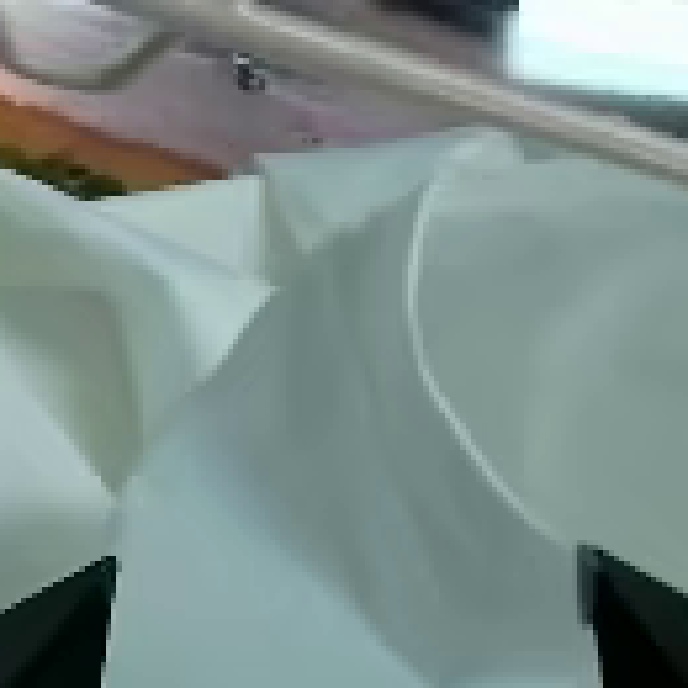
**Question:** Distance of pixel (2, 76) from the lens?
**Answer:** 0.334 metres.

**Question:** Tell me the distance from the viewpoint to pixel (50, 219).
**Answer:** 0.328 metres.

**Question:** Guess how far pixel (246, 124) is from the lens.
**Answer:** 0.378 metres.

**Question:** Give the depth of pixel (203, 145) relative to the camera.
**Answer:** 0.371 metres.

